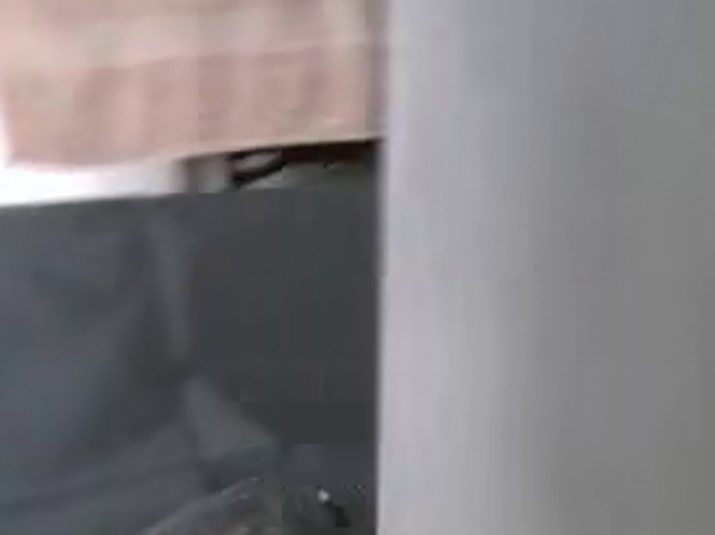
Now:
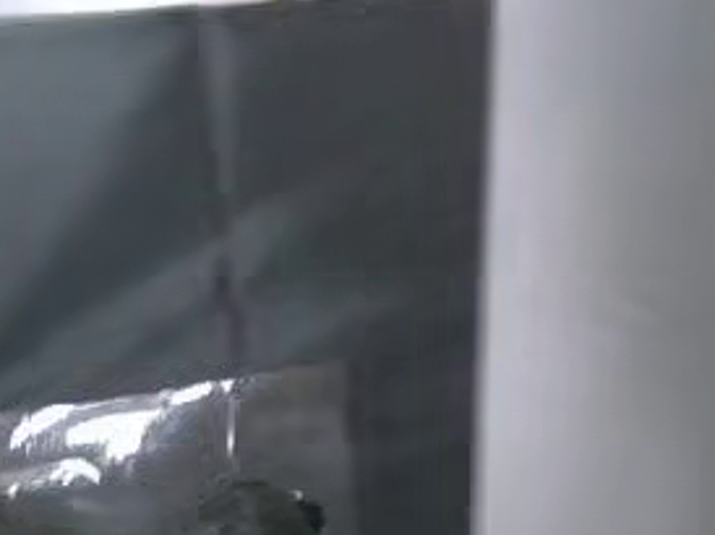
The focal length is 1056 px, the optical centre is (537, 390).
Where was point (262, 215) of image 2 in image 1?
[210, 388]
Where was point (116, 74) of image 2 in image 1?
[63, 261]
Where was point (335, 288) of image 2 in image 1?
[284, 454]
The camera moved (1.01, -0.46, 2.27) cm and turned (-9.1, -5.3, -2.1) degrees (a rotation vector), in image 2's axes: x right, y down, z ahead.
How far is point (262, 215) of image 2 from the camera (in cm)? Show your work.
Match in image 1: (210, 388)
Lens distortion: small
Corrected for the turn = (210, 388) rotated by (9.1, 5.3, 2.1) degrees = (314, 211)
Parallax in x = 314 - 262 = 52 px
Pixels from centre = 314 - 537 = -223 px
Depth = (focal length * move right - pixels from centre * move ahead) / parallax = (1056 * 1.01 - (-223) * 2.27) / 52 = (1066.56 - (-506.21)) / 52 = 1572.77 / 52 = 30.2 cm
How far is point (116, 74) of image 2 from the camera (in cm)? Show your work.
Match in image 1: (63, 261)
Lens distortion: small
Corrected for the turn = (63, 261) rotated by (9.1, 5.3, 2.1) degrees = (171, 78)
Parallax in x = 171 - 116 = 55 px
Pixels from centre = 171 - 537 = -366 px
Depth = (focal length * move right - pixels from centre * move ahead) / parallax = (1056 * 1.01 - (-366) * 2.27) / 55 = (1066.56 - (-830.82)) / 55 = 1897.38 / 55 = 34.5 cm
